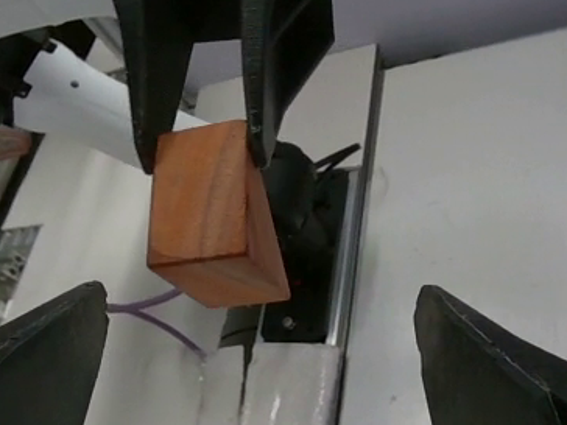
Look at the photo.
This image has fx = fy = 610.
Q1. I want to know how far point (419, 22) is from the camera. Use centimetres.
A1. Approx. 74.4 centimetres.

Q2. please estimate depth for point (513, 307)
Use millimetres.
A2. Approx. 516 millimetres.

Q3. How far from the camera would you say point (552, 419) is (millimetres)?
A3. Approx. 72 millimetres.

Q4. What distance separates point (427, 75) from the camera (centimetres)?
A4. Approx. 71.8 centimetres.

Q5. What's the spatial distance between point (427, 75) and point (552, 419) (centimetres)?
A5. Approx. 68.6 centimetres.

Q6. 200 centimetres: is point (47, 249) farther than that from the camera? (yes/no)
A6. No.

